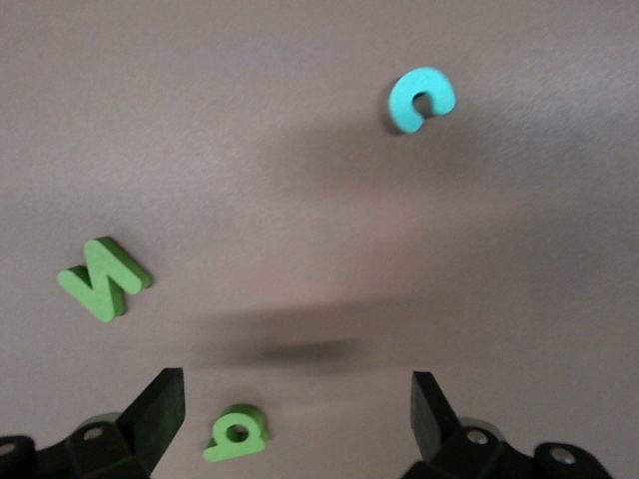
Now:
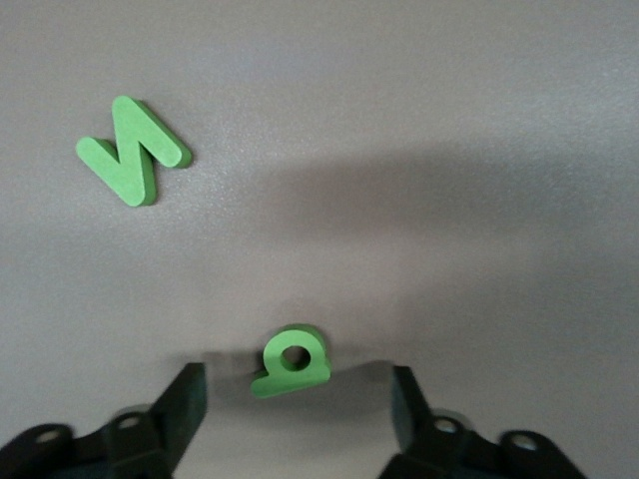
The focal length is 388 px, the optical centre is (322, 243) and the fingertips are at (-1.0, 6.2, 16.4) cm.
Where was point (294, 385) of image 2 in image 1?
[237, 452]
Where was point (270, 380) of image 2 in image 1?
[218, 448]
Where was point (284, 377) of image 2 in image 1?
[228, 447]
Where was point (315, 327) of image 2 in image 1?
[254, 407]
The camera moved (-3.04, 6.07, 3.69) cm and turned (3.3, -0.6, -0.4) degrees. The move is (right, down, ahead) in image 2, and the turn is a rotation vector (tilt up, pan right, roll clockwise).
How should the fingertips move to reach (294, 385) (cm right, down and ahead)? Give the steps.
Match in image 1: (237, 452)
Lens distortion: small
With the camera's turn undone = (237, 452) rotated by (-3.3, 0.6, 0.4) degrees = (237, 481)
Shift in y = 481 - 385 = 96 px
Pixels from centre = 481 - 243 = 238 px
Depth = (focal length * move down - pixels from centre * move ahead) / shift = (388 * 6.07 - 238 * 3.69) / 96 = (2355.16 - 878.22) / 96 = 1476.94 / 96 = 15.4 cm
Right of the camera = (x - centre x) * depth / focal length = (294 - 322) * 15.4 / 388 = -1.1 cm
Down from the camera = (y - centre y) * depth / focal length = (385 - 243) * 15.4 / 388 = 5.6 cm
Offset = (right, down, depth) - fingertips = (-1.1, 5.6, 15.4) - (-1.0, 6.2, 16.4) = (-0.1, -0.6, -1.0) cm
Is that point where the fingertips would close? yes
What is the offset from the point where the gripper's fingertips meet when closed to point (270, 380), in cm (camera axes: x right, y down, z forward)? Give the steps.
Match in image 1: (218, 448)
Lens distortion: small
With the camera's turn undone = (218, 448) rotated by (-3.3, 0.6, 0.4) degrees = (217, 476)
Shift in y = 476 - 380 = 96 px
Pixels from centre = 476 - 243 = 233 px
Depth = (focal length * move down - pixels from centre * move ahead) / shift = (388 * 6.07 - 233 * 3.69) / 96 = (2355.16 - 859.77) / 96 = 1495.39 / 96 = 15.6 cm
Right of the camera = (x - centre x) * depth / focal length = (270 - 322) * 15.6 / 388 = -2.1 cm
Down from the camera = (y - centre y) * depth / focal length = (380 - 243) * 15.6 / 388 = 5.5 cm
Offset = (right, down, depth) - fingertips = (-2.1, 5.5, 15.6) - (-1.0, 6.2, 16.4) = (-1.1, -0.7, -0.8) cm
Is that point where the fingertips would close? yes
